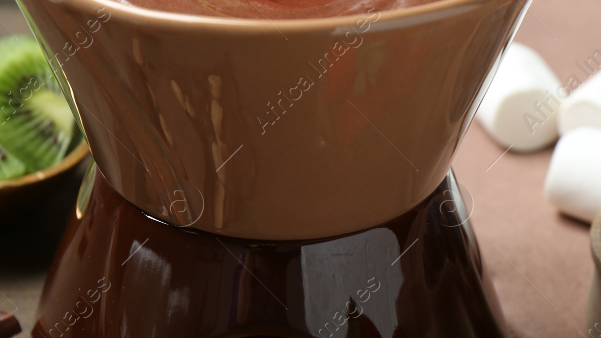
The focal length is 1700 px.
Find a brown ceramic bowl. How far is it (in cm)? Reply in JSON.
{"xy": [242, 66], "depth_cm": 30.6}
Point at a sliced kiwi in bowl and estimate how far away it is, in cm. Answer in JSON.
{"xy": [22, 103], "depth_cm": 44.5}
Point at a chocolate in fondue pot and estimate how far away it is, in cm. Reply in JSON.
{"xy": [271, 182], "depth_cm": 32.6}
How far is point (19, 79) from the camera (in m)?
0.448
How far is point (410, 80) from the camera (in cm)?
31.7
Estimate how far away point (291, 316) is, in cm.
34.3
